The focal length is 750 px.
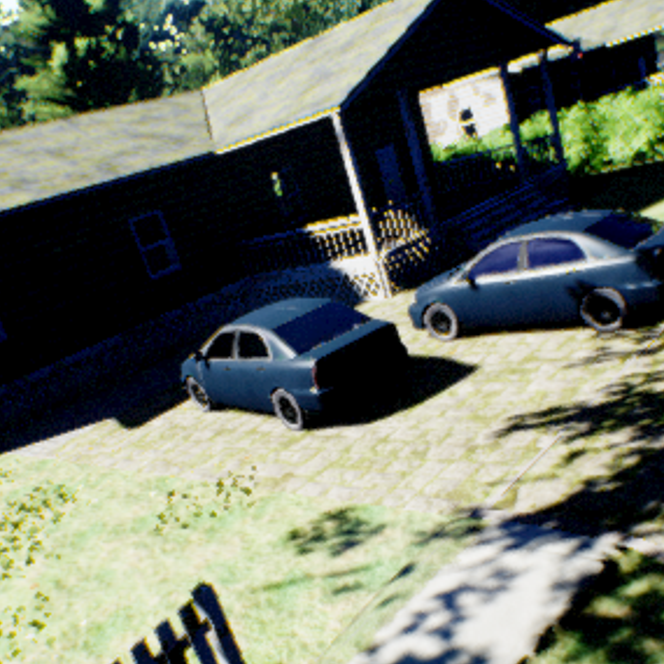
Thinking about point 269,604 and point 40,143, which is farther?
point 40,143

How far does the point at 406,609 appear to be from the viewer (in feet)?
19.5

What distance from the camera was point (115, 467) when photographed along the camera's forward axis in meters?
12.2

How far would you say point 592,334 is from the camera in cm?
1147

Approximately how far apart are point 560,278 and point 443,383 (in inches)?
94.2

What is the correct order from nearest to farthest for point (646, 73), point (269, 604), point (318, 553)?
point (269, 604) < point (318, 553) < point (646, 73)

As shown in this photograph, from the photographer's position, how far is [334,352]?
1056cm

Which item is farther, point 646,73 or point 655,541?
point 646,73

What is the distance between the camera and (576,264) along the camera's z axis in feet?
37.2

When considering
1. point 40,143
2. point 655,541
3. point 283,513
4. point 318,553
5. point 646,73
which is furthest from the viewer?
point 646,73

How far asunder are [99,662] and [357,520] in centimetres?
294

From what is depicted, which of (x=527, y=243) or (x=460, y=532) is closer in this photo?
(x=460, y=532)

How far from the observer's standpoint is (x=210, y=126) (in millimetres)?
22252

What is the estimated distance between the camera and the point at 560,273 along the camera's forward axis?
37.7 ft

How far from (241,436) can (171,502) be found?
2.01m

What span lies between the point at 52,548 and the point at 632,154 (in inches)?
983

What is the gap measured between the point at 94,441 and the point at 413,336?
6402 millimetres

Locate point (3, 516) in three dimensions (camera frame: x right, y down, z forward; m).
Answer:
(-5.15, 2.94, 11.54)

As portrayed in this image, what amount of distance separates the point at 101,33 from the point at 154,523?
217ft

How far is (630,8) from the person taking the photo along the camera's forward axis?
152 ft

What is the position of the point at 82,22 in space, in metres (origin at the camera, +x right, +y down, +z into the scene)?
(-18.70, -22.81, 59.97)

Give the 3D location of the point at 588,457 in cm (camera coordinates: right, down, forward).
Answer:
(270, 136, 769)

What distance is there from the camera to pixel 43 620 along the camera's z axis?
25.8 ft
